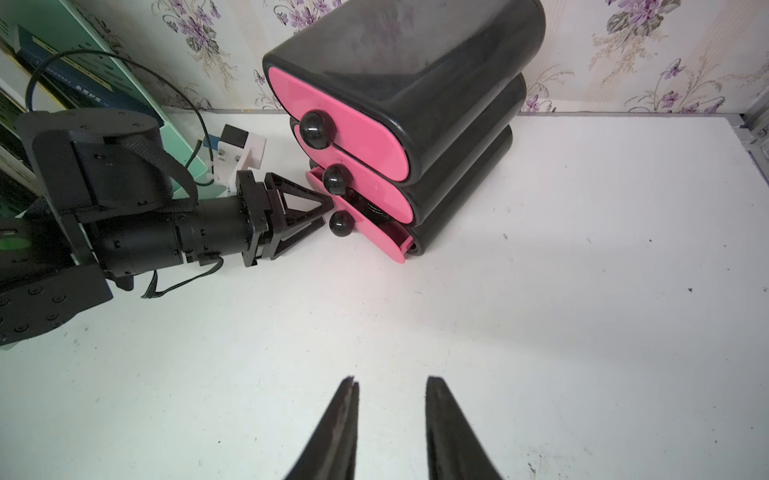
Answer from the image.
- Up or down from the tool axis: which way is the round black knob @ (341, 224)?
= down
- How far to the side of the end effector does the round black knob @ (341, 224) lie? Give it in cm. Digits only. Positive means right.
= -5.8
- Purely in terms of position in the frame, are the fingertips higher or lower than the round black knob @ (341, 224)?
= lower
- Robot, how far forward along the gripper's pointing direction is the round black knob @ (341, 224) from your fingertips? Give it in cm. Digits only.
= 23.8
